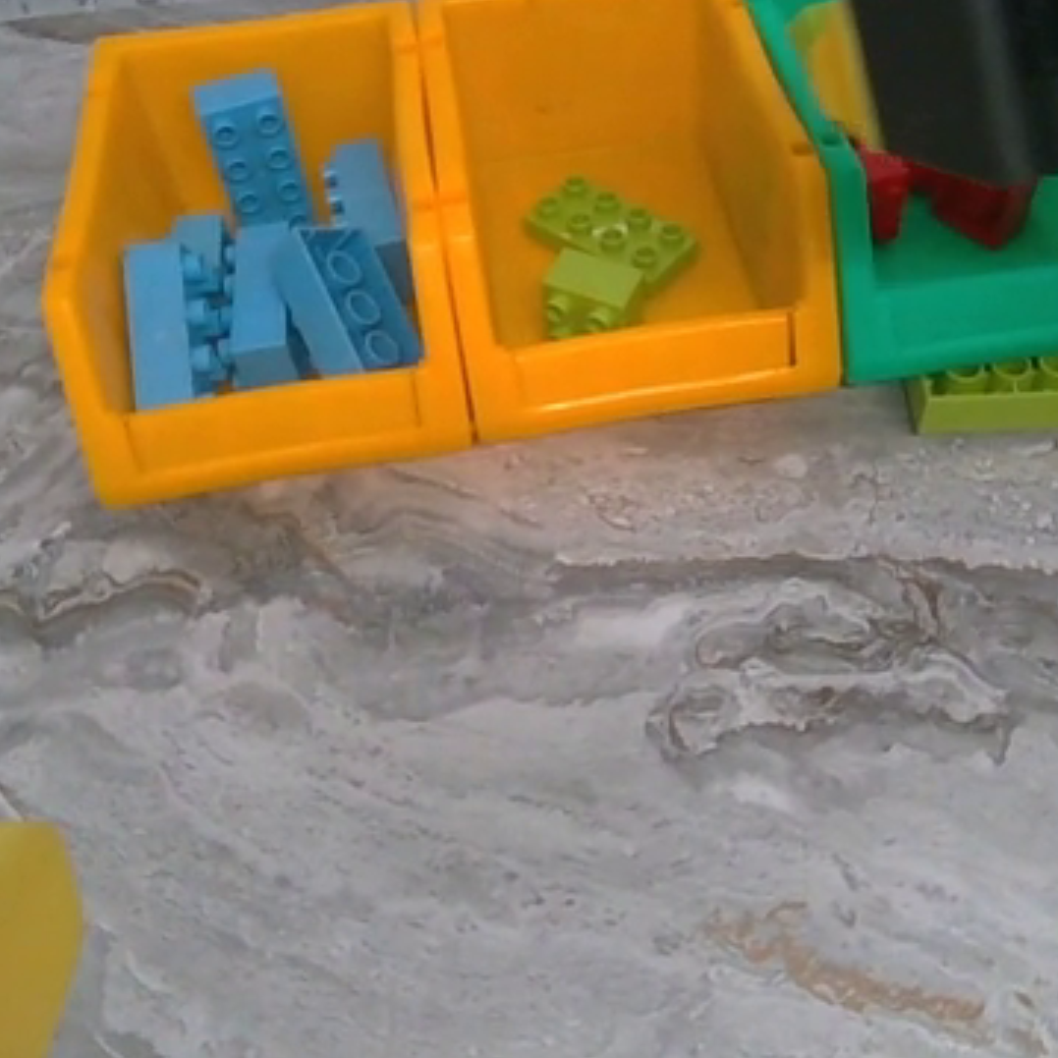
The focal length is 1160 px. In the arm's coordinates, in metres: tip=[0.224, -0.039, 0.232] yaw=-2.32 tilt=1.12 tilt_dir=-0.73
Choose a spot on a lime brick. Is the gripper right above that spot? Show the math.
Lime brick: at (1015, 390)
Where the gripper would land: below the image
Error right in the image: about 0.125 m
Error up in the image: about 0.227 m
Image right, in the arm's axes = (cos(yaw), sin(yaw)) = (cos(-2.32), sin(-2.32)) = (-0.681, -0.732)
Image up, in the arm's axes = (-sin(yaw), cos(yaw)) = (0.732, -0.681)
Move = error right * image right + error up * image up = 0.125 * (-0.681, -0.732) + 0.227 * (0.732, -0.681) = (0.081, -0.246) m
Goal = tip + move = (0.224, -0.039) + (0.081, -0.246) = (0.305, -0.285) m
Length of the move = sqrt(0.081^2 + (-0.246)^2) = 0.259 m
Lined up (within 0.02 m)? 0.259 >= 0.02, so no
